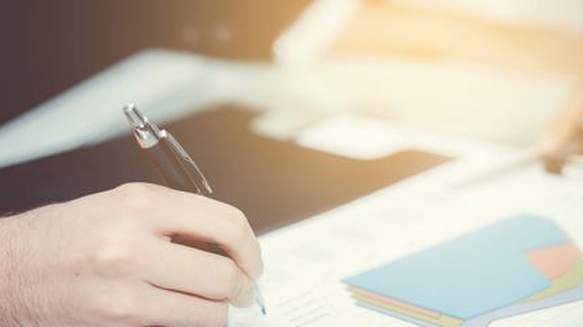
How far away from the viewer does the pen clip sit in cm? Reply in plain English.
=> About 57.0 cm from the camera.
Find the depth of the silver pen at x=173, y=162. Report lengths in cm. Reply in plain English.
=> The depth is 57.0 cm.
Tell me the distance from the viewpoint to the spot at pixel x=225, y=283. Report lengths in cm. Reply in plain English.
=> Its depth is about 54.5 cm.
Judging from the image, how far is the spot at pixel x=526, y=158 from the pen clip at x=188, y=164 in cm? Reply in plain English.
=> 27.5 cm or so.
